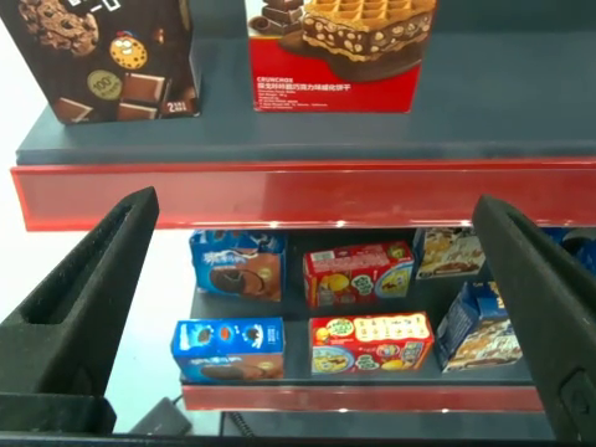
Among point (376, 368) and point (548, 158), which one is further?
point (376, 368)

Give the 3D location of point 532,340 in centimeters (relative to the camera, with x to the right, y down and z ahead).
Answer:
(5.7, 2.9, 10.1)

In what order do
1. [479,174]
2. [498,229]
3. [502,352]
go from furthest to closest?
[502,352]
[479,174]
[498,229]

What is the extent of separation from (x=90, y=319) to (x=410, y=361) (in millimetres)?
512

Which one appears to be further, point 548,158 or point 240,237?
point 240,237

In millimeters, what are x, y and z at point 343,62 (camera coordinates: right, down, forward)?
(25, -90, 230)

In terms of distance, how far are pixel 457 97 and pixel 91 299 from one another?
0.829 feet

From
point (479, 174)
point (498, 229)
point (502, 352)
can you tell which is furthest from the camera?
point (502, 352)

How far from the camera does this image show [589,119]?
0.819ft

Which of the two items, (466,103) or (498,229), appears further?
(466,103)

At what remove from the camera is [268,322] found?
50.7 cm

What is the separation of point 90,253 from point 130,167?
0.153 m

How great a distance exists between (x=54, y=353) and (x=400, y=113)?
0.759ft

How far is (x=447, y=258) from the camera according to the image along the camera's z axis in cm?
61.4

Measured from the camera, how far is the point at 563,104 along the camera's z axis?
0.851 feet

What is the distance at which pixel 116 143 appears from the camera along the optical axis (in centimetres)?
23.9

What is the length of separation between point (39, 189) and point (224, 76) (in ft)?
0.458

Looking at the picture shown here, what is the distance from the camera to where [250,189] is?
0.777 ft

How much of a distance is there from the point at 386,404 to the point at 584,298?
52.5 cm

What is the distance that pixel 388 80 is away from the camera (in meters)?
0.239

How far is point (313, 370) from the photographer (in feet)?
1.747

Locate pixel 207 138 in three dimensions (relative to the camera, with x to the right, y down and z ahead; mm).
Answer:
(-54, -50, 240)

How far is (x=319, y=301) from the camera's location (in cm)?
59.4
